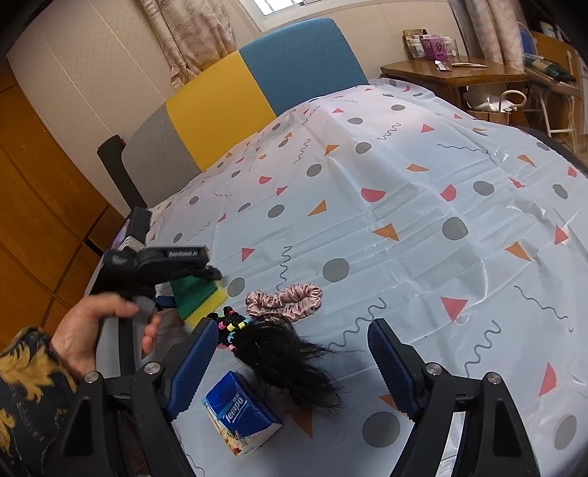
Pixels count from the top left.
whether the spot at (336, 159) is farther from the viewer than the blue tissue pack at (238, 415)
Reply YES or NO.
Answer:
YES.
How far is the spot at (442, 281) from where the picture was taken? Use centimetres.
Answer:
18.4 cm.
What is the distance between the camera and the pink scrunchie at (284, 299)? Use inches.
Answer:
9.5 in.
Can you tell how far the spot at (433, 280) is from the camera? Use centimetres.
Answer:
18.9 cm.
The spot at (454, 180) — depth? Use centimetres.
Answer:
25.0 cm.
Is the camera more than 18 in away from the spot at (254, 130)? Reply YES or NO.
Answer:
YES.
